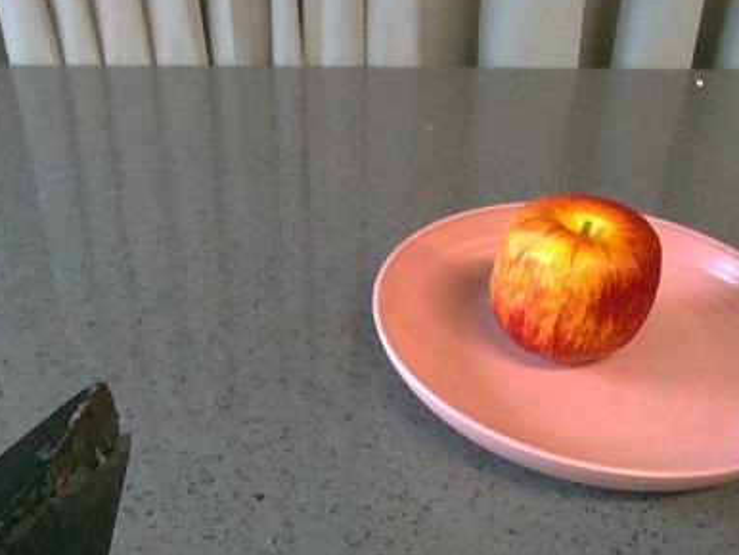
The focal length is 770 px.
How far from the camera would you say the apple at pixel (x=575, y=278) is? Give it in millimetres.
302 millimetres
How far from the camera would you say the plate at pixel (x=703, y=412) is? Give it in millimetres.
313 millimetres
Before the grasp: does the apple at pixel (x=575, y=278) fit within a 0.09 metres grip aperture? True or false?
True
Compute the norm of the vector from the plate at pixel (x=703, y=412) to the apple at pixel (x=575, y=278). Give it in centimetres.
8.0 centimetres
